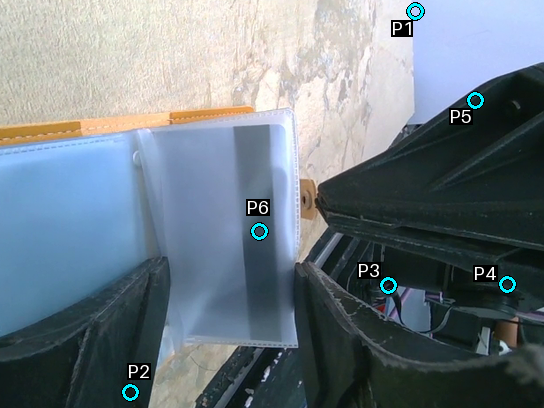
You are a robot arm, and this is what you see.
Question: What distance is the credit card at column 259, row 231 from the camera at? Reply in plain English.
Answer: The distance between the lens and the credit card at column 259, row 231 is 137 mm.

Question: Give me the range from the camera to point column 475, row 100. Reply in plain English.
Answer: The camera sees point column 475, row 100 at a depth of 137 mm.

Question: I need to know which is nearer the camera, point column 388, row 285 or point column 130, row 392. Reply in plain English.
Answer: Measured from the camera, the closer of point column 388, row 285 and point column 130, row 392 is point column 130, row 392.

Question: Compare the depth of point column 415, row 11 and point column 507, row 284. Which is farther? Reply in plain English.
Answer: Of point column 415, row 11 and point column 507, row 284, the more remote from the camera is point column 415, row 11.

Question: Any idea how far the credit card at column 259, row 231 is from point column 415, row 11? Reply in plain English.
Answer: In the real scene, the credit card at column 259, row 231 and point column 415, row 11 are separated by 510 mm, point to point.

